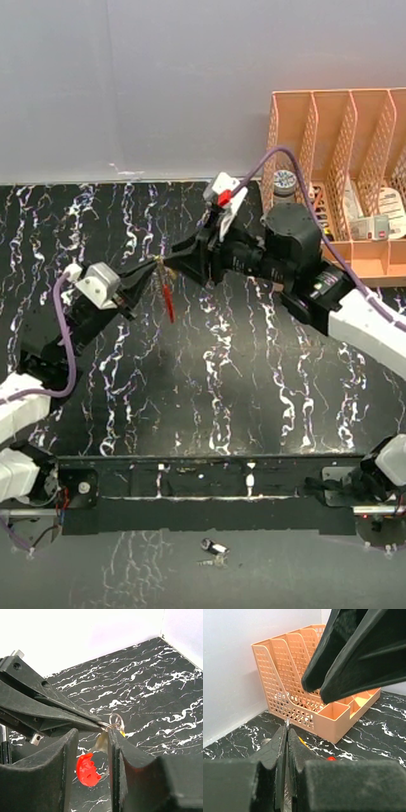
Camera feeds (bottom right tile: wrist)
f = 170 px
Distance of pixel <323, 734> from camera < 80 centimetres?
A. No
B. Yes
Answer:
B.
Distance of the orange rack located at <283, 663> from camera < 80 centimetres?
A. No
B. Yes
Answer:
B.
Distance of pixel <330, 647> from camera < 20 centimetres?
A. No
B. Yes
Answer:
B.
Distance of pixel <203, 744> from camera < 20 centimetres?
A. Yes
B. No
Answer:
B.
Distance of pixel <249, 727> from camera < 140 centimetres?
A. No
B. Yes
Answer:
B.
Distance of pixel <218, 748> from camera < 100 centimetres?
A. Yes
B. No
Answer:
A.
